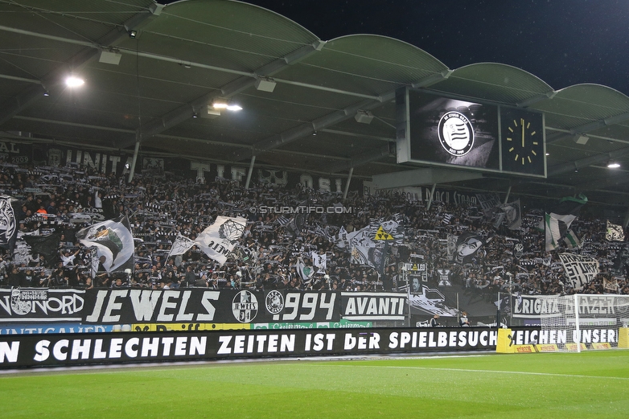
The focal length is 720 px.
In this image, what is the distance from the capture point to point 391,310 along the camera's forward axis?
28494 millimetres

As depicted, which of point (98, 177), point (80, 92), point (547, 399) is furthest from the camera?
point (98, 177)

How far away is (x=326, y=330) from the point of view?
22.4 meters

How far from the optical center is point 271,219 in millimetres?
32314

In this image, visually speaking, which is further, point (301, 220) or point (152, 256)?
point (301, 220)

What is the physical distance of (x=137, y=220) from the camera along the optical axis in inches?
1120

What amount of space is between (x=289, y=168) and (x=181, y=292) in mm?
14304

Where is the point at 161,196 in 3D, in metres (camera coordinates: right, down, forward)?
(-6.43, -0.54, 30.23)

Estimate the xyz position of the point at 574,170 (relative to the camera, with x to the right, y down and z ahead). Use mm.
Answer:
(13403, -1991, 37497)

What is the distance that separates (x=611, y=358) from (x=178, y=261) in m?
15.8

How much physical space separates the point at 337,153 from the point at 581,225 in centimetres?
1749

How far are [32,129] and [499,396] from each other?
24467 millimetres

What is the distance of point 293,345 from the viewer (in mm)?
21928

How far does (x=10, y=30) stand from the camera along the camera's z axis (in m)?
19.1

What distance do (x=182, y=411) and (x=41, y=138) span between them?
23.8 m

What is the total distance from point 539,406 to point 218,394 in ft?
15.2

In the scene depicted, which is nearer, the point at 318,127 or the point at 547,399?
the point at 547,399

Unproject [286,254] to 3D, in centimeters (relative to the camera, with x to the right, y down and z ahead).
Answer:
(-119, 192, 3086)

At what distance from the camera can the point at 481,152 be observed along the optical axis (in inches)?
970

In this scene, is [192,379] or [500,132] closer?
[192,379]

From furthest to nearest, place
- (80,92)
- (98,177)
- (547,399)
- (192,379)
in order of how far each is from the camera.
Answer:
(98,177) → (80,92) → (192,379) → (547,399)

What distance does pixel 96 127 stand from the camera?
95.2ft

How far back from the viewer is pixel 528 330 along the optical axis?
26155mm
